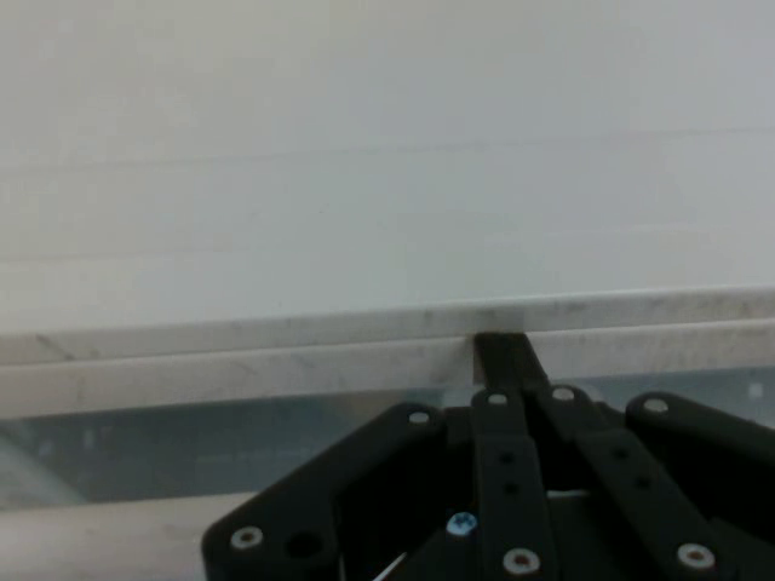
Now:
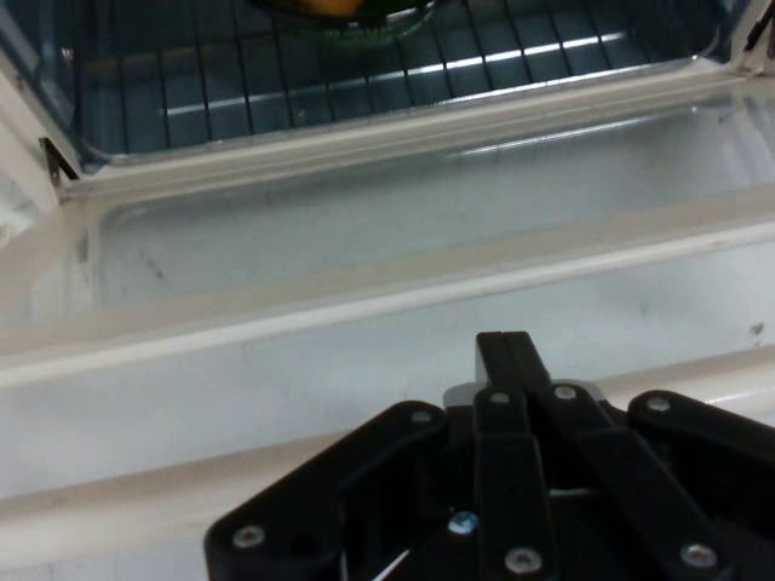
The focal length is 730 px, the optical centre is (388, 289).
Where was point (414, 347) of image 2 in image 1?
out of view
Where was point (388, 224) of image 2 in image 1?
out of view
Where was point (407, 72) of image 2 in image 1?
hidden
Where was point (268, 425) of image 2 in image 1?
out of view
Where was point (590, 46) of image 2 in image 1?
hidden
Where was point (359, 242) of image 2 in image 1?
out of view
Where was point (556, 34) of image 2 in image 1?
hidden
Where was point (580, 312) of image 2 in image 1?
out of view
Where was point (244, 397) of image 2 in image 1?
out of view
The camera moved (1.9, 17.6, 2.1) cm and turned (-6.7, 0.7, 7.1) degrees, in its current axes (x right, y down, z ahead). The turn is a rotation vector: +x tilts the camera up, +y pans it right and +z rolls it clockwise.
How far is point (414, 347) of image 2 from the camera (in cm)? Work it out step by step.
Same point in image 1: out of view, so can't triangulate
Estimated depth ≈ 40.9 cm
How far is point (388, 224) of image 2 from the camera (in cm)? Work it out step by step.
Same point in image 1: out of view, so can't triangulate
Estimated depth ≈ 44.4 cm
